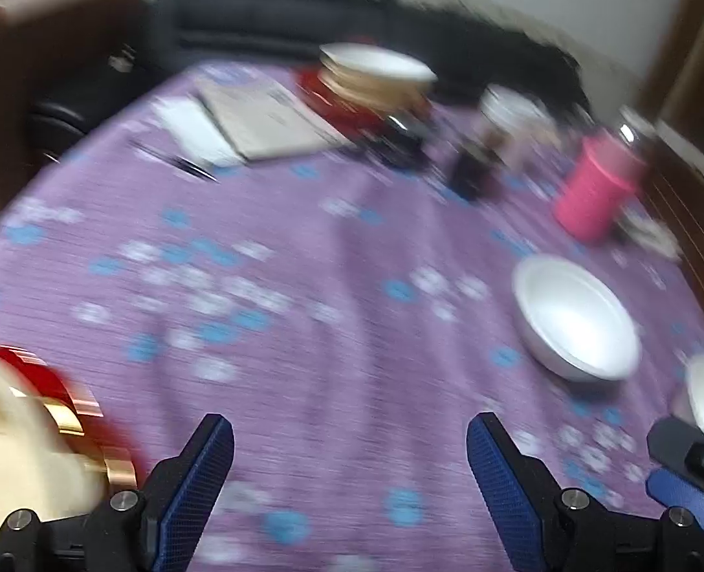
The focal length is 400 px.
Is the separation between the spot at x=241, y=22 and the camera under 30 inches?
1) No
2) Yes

1)

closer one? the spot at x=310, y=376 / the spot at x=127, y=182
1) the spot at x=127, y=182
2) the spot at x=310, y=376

2)

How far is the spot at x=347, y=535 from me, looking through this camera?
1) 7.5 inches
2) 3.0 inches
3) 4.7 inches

1)

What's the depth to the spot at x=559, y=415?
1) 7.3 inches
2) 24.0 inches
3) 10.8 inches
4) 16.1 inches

3)

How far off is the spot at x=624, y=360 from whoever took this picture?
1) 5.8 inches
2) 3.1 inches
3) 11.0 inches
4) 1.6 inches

3)

